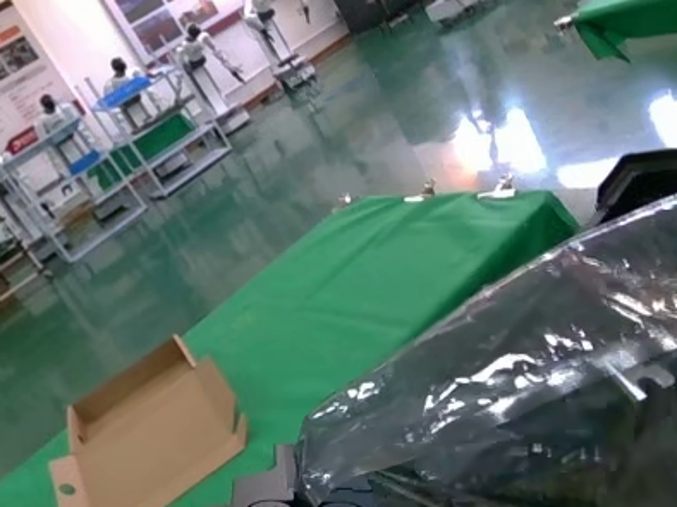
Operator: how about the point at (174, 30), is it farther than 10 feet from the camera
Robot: yes
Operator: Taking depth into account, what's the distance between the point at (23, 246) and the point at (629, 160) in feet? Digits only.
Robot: 22.0
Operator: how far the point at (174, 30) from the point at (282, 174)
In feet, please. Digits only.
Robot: 14.4
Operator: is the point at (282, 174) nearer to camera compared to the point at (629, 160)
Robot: no
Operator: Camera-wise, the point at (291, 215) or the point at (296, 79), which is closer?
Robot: point at (291, 215)
